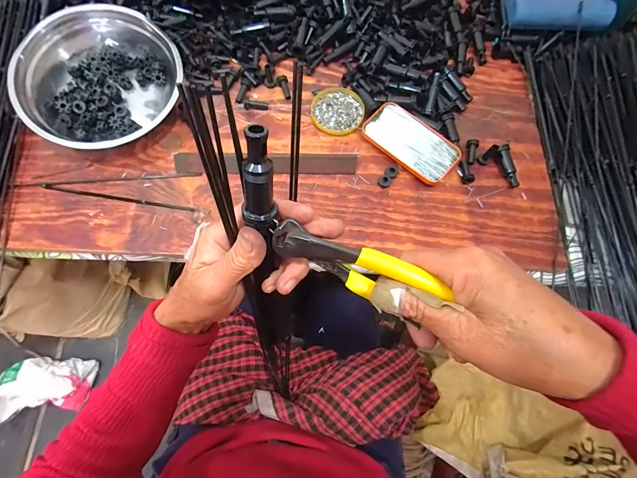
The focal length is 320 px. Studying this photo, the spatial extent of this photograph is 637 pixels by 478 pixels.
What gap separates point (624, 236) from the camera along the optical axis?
461mm

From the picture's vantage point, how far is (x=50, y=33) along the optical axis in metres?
0.454

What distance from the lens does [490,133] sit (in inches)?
20.30

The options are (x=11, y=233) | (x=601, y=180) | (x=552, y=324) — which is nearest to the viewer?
(x=552, y=324)

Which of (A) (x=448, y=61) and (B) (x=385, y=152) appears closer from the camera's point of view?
(B) (x=385, y=152)

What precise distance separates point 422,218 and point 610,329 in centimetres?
31.2

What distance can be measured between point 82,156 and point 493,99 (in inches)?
26.17

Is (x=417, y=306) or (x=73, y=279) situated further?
(x=73, y=279)

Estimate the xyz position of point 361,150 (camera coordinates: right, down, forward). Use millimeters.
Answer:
(67, -139, 497)

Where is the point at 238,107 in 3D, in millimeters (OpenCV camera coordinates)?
(-129, -212, 510)

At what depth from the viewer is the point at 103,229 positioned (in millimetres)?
445

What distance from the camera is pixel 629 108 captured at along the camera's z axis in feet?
1.604

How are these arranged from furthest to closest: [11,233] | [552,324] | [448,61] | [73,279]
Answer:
[73,279] → [448,61] → [11,233] → [552,324]

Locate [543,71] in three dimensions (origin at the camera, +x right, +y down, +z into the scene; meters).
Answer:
(0.394, -0.293, 0.553)

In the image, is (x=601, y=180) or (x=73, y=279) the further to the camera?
(x=73, y=279)

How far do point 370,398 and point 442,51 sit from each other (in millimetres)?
579

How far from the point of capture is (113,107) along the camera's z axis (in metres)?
0.487

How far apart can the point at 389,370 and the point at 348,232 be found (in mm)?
234

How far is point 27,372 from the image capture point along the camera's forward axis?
3.245 feet

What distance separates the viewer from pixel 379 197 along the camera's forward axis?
47.4cm

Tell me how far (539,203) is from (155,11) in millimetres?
710

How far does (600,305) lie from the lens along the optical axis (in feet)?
1.478

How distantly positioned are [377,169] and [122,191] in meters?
0.380
